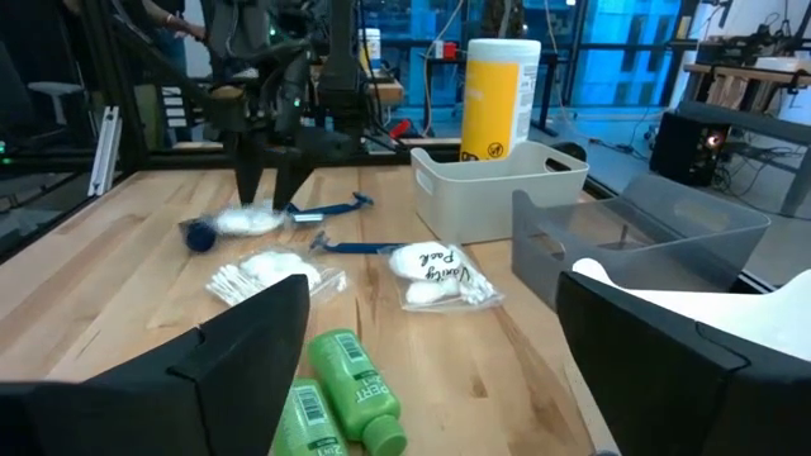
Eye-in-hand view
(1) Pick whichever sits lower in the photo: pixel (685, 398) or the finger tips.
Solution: pixel (685, 398)
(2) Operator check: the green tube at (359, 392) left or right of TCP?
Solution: left
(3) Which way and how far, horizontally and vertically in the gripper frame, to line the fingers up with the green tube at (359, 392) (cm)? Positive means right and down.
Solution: (-3.8, 12.8)
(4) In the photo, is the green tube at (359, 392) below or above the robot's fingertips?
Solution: below
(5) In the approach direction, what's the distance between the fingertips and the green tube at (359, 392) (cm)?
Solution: 10.5
